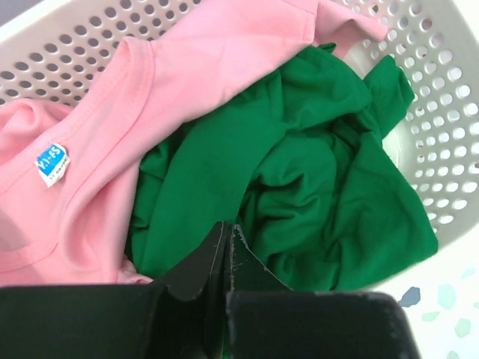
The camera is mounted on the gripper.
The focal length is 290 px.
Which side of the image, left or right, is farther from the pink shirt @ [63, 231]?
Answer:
Right
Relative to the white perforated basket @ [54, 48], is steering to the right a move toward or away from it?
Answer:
Away from
